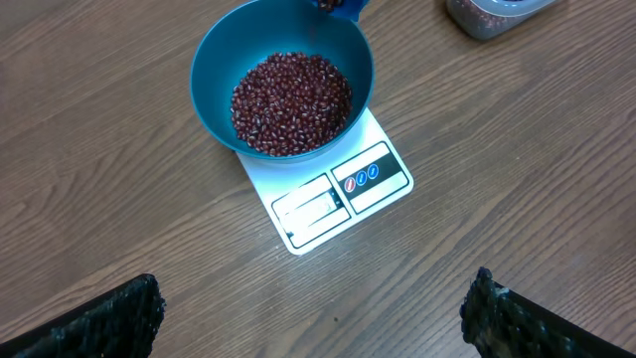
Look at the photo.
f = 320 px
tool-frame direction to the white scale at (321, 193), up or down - down
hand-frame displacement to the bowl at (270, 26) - 51 millimetres to the left, then 69 millimetres up, then 300 millimetres forward
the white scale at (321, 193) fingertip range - 248 millimetres
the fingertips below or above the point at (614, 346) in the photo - above
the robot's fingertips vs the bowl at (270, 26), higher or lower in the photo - lower
